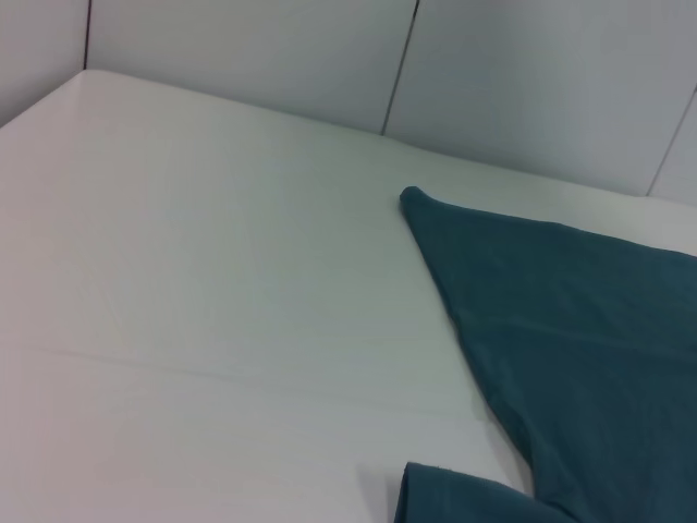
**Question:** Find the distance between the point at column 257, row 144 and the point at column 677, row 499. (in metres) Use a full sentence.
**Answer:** The direct distance between the point at column 257, row 144 and the point at column 677, row 499 works out to 0.516 m.

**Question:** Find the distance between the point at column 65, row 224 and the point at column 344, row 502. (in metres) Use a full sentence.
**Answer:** The direct distance between the point at column 65, row 224 and the point at column 344, row 502 works out to 0.279 m.

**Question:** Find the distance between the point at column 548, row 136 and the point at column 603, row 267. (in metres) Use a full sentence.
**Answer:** The direct distance between the point at column 548, row 136 and the point at column 603, row 267 works out to 0.330 m.

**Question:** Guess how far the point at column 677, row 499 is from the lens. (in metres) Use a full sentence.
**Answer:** In camera coordinates, the point at column 677, row 499 has a depth of 0.343 m.

